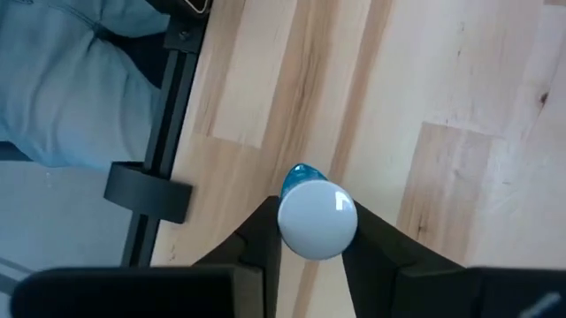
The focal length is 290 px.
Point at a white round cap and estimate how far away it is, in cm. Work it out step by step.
Position in the image: (317, 216)
Edge pixels: (317, 180), (317, 259)
Size in pixels = 259 − 180 = 79 px
Real size ≈ 2.2 cm
Depth = focal length × real size ÷ size in pixels = 290 × 2.2 ÷ 79 = 8.1 cm
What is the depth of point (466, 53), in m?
0.16
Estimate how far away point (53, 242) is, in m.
1.18
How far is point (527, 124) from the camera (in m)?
0.15
